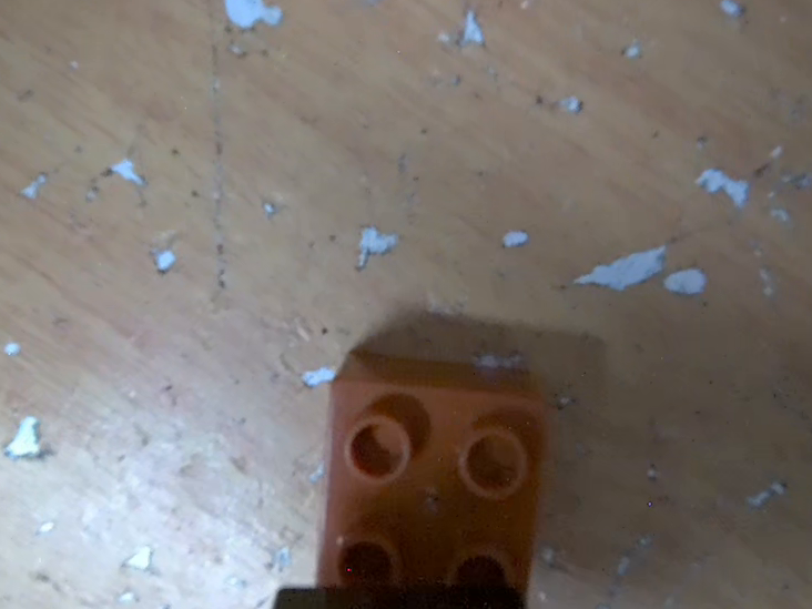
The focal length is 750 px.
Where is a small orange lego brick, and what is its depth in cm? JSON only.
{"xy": [440, 432], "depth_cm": 10.0}
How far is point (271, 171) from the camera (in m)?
0.125
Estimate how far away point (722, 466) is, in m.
0.126
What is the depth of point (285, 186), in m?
0.125
